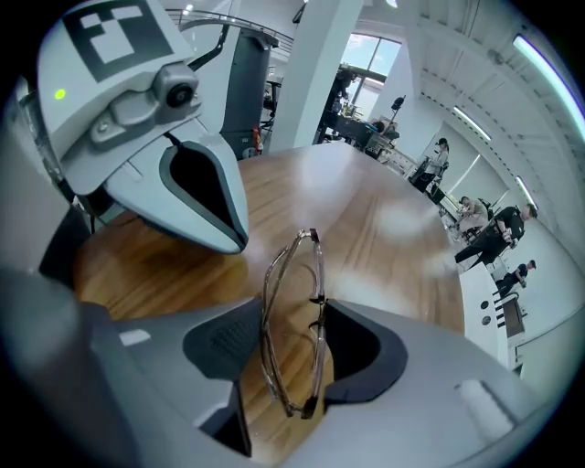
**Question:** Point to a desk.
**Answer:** (385, 228)

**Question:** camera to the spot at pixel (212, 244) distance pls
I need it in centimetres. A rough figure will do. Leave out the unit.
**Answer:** 9

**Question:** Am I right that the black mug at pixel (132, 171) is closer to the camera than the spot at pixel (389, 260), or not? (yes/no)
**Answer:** Can't see any black mug

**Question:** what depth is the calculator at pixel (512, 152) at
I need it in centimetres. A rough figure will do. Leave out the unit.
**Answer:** Not found

